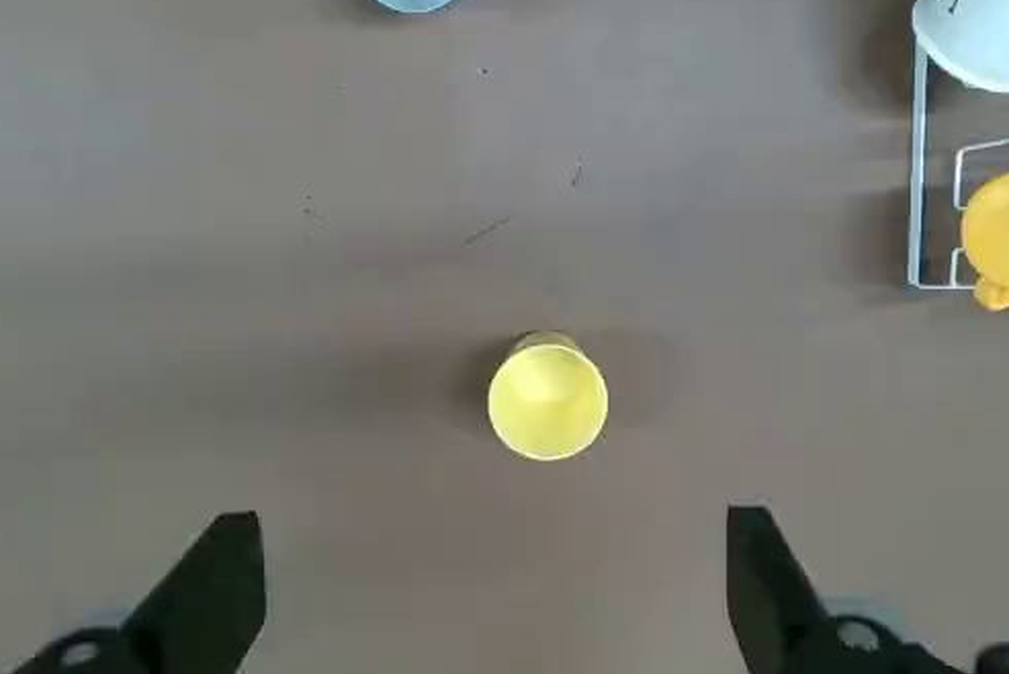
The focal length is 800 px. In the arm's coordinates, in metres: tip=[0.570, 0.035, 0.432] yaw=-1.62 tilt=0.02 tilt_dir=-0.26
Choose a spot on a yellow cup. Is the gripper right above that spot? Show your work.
Yellow cup: pixel (547, 400)
Spot straight below the gripper: (532, 255)
Gap right in the image ≈ 0.010 m
Gap up in the image ≈ -0.092 m
Image right, in the arm's axes = (cos(yaw), sin(yaw)) = (cos(-1.62), sin(-1.62)) = (-0.049, -0.999)
Image up, in the arm's axes = (-sin(yaw), cos(yaw)) = (0.999, -0.049)
Move = gap right * image right + gap up * image up = 0.010 * (-0.049, -0.999) + (-0.092) * (0.999, -0.049) = (-0.092, -0.005) m
Goal = tip + move = (0.570, 0.035) + (-0.092, -0.005) = (0.478, 0.030) m
Distance to move = sqrt((-0.092)^2 + (-0.005)^2) = 0.092 m
Lined up (within 0.02 m)? 0.092 >= 0.02, so no
